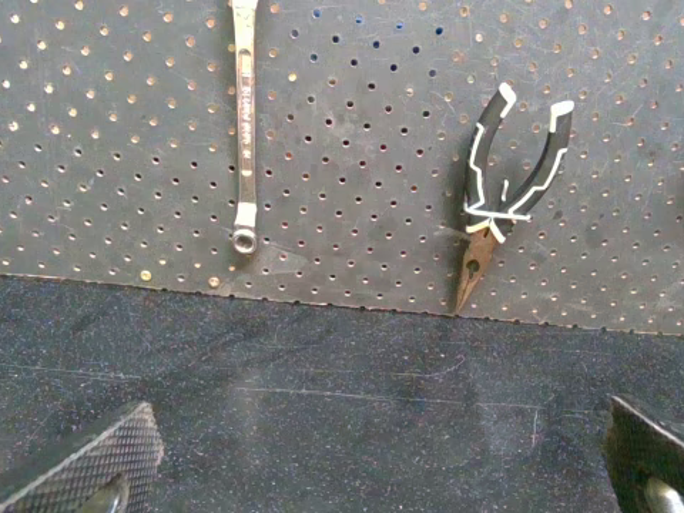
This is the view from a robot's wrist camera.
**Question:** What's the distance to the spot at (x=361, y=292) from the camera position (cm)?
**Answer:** Approximately 37.2 cm.

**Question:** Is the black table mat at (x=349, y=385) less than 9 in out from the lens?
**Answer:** no

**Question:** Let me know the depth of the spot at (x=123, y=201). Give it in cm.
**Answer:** Depth: 34.4 cm.

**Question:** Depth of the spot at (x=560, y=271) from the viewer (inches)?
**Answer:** It's roughly 14.1 in from the lens.

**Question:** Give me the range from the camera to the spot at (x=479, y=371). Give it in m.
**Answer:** The depth is 0.325 m.

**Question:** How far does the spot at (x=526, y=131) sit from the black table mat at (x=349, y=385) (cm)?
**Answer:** I'd say 21.1 cm.

